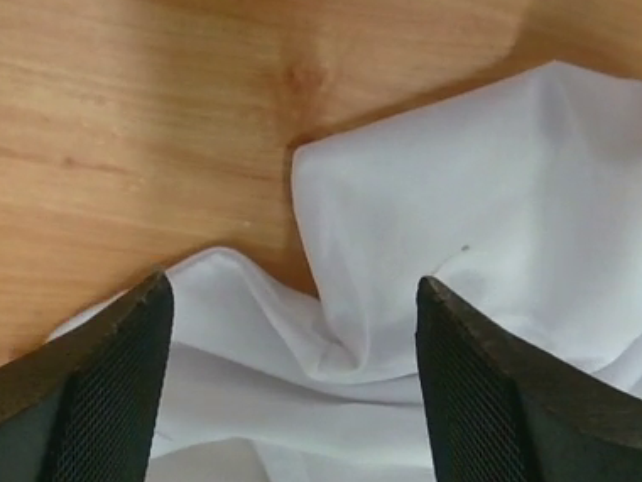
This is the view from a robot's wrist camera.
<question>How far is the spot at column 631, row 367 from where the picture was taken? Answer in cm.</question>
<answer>24.0 cm</answer>
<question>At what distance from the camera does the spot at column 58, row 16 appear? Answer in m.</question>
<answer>0.164 m</answer>
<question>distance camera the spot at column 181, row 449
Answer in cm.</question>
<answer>24.3 cm</answer>
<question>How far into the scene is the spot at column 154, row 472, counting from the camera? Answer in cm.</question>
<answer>24.7 cm</answer>
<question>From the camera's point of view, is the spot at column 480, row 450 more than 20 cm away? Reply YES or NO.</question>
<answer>NO</answer>
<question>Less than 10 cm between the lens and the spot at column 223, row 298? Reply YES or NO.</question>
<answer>NO</answer>
